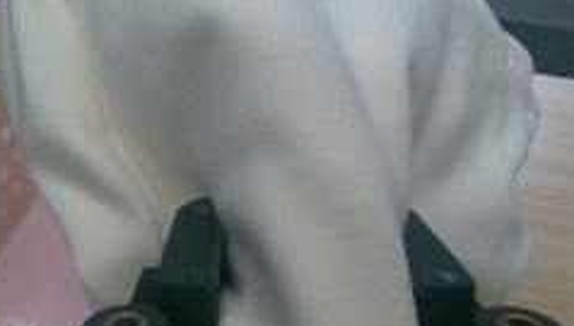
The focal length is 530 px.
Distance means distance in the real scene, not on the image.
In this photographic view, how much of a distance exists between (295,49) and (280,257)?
3.1 centimetres

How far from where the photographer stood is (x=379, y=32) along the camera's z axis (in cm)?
9.1

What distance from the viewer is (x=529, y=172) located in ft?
1.112

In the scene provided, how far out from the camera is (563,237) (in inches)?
12.11

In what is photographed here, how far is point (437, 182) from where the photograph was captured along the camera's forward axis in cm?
11.4

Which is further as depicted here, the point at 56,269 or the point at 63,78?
the point at 56,269

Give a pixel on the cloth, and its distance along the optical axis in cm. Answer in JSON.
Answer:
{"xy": [280, 134], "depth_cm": 7.6}

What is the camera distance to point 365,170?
0.246 ft

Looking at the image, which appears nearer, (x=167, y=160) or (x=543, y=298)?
(x=167, y=160)

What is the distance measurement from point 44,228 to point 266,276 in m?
0.278

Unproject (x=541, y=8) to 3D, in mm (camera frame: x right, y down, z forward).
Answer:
(746, -452, 1641)

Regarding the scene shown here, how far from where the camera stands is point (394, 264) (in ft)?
0.240

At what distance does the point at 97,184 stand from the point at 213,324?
4.4 centimetres

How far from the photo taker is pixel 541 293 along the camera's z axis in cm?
28.4

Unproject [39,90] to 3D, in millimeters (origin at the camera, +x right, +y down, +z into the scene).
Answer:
(-48, -14, 100)

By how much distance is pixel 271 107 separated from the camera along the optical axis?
7.7cm

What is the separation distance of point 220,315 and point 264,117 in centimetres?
3.0

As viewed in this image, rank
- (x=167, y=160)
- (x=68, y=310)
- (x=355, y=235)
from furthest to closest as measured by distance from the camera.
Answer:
(x=68, y=310)
(x=167, y=160)
(x=355, y=235)
